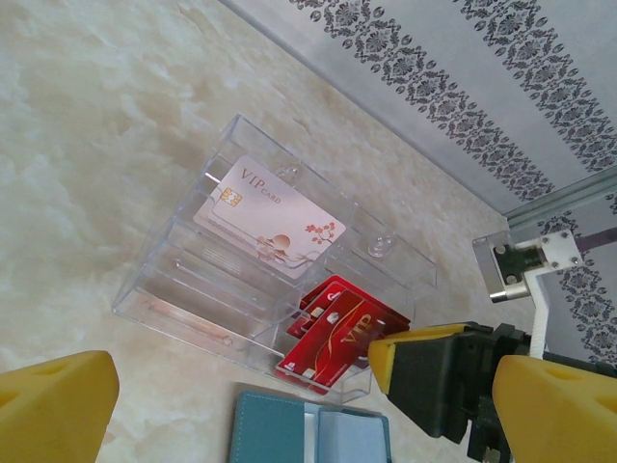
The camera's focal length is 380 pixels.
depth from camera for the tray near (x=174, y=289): 10.2 inches
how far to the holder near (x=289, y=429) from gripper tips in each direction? left: 0.4 inches, down: 6.6 inches and forward: 4.3 inches
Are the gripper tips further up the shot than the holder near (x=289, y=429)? yes
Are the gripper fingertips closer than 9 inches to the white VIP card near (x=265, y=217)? yes
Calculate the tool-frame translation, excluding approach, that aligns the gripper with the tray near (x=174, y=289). left: 3.5 inches and down: 3.0 inches
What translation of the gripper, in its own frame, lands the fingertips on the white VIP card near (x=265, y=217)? left: 1.0 inches, down: 1.0 inches and forward: 6.0 inches
